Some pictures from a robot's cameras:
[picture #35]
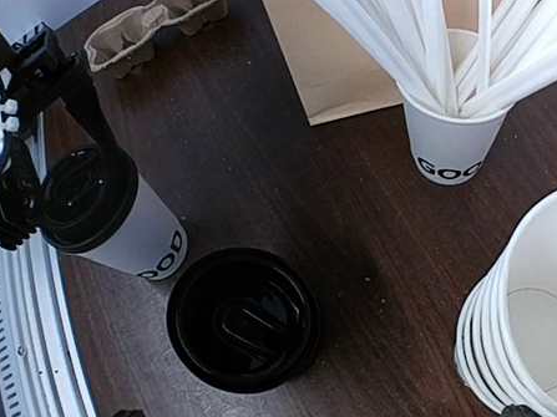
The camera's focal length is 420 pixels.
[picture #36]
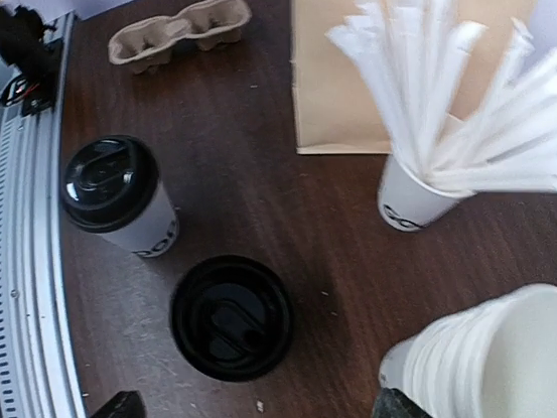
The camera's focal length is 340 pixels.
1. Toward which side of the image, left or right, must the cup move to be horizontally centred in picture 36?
left
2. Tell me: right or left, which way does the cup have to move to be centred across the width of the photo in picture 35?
right
